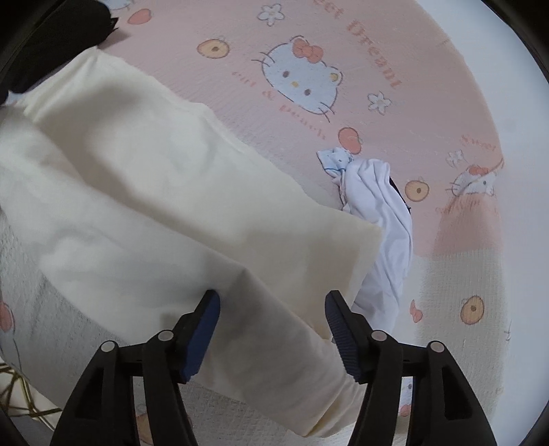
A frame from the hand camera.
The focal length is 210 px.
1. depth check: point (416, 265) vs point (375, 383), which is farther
point (416, 265)
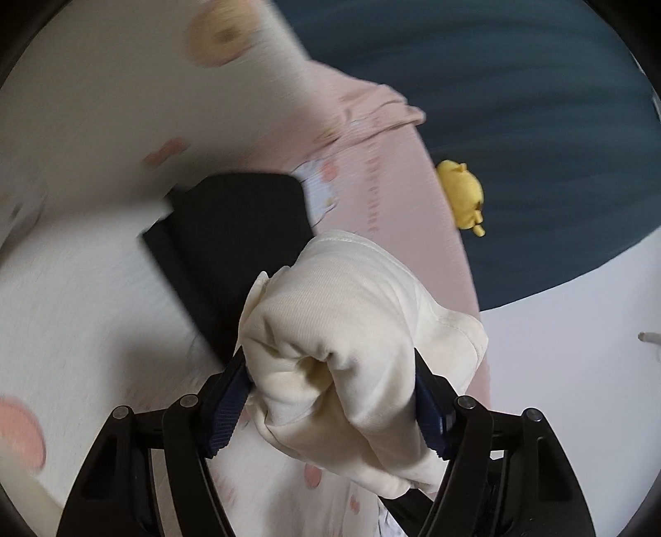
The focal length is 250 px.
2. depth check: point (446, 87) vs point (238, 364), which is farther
point (446, 87)
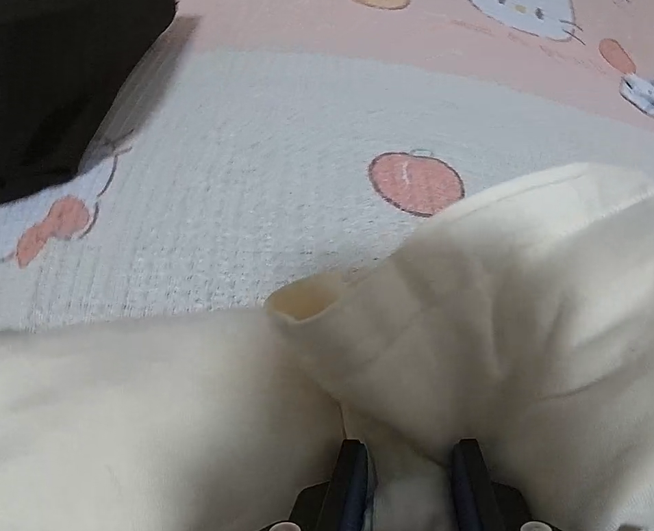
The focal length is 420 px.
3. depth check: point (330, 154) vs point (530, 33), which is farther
point (530, 33)
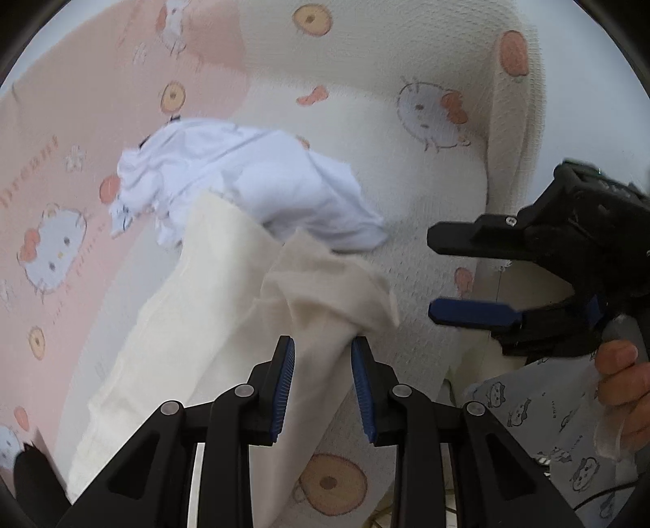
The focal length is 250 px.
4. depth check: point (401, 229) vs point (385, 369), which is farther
point (401, 229)
